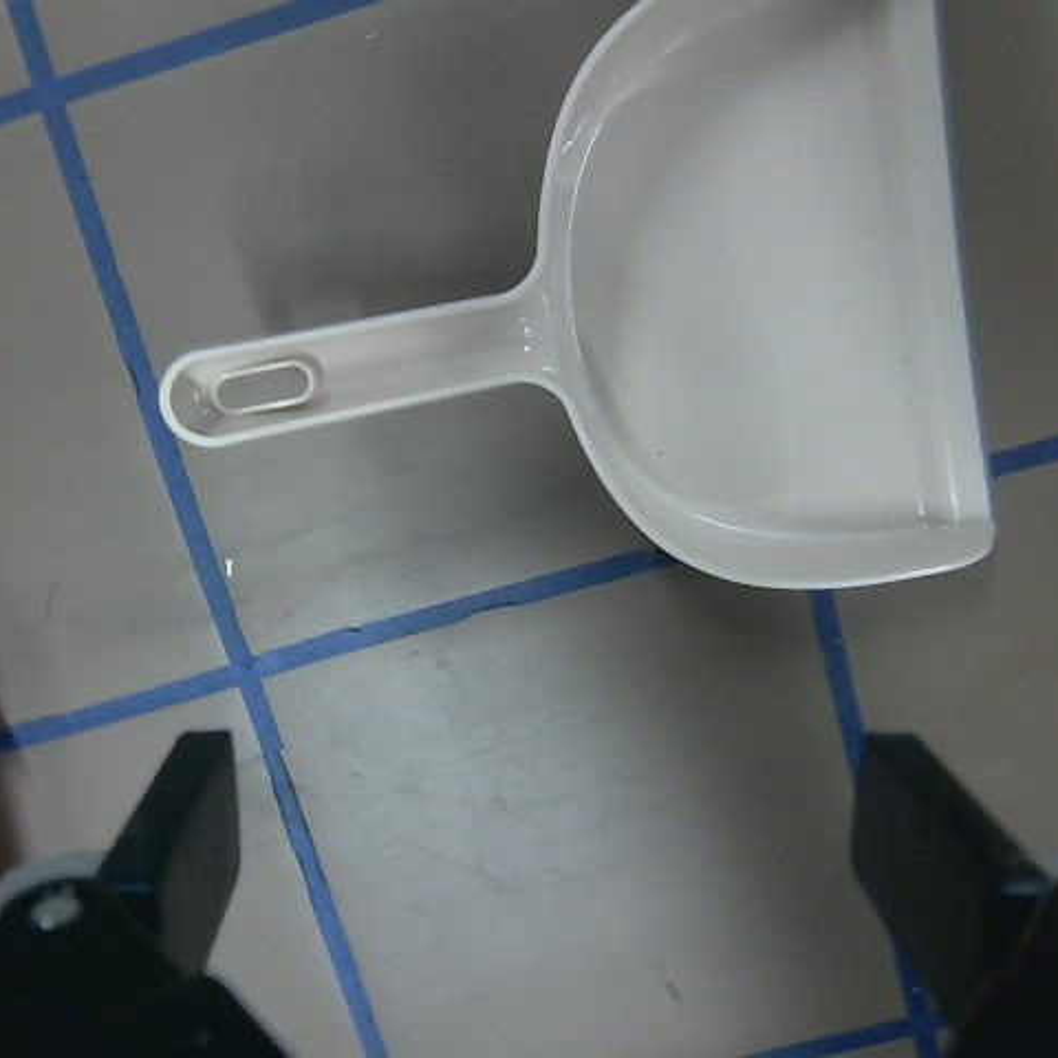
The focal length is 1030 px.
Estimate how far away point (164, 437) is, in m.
0.420
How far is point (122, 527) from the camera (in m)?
0.427
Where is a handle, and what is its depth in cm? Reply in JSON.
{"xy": [245, 391], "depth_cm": 34.2}
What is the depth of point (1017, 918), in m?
0.104
